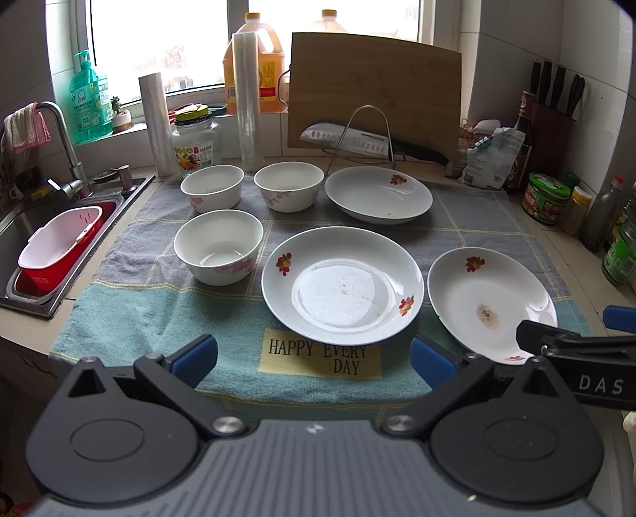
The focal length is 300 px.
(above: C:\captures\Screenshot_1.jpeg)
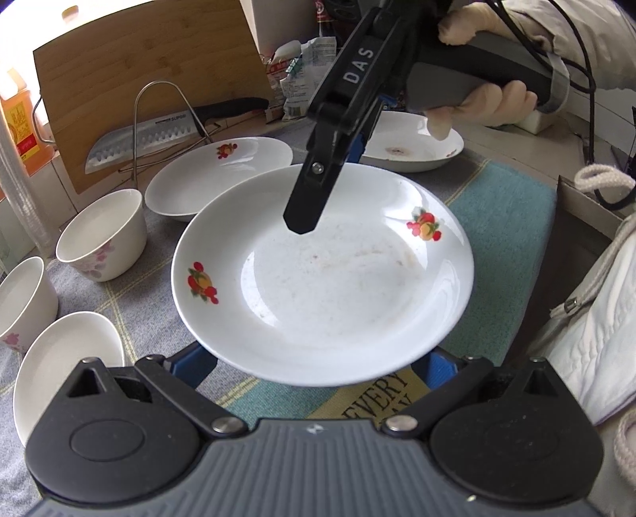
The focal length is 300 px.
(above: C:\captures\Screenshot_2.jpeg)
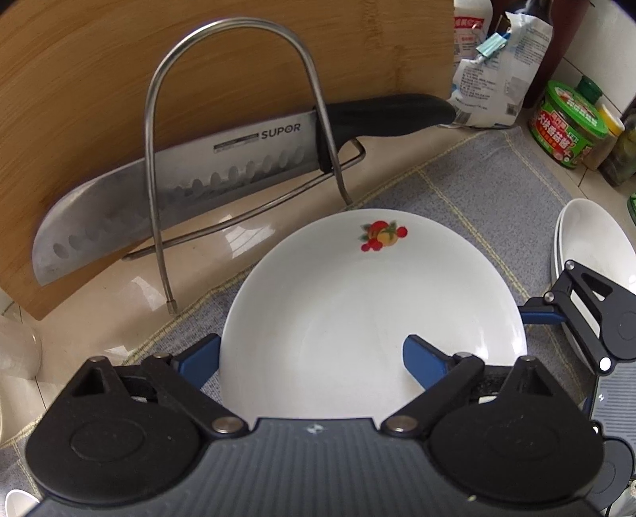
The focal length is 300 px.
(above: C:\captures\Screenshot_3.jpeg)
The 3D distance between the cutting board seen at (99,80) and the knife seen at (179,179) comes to 6 cm.
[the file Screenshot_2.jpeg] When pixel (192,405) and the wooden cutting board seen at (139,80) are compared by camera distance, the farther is the wooden cutting board seen at (139,80).
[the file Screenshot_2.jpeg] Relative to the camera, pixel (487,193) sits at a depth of 30 cm.
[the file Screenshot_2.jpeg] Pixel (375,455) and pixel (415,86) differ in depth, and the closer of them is pixel (375,455).
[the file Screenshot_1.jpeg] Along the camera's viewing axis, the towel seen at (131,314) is 31 cm out.
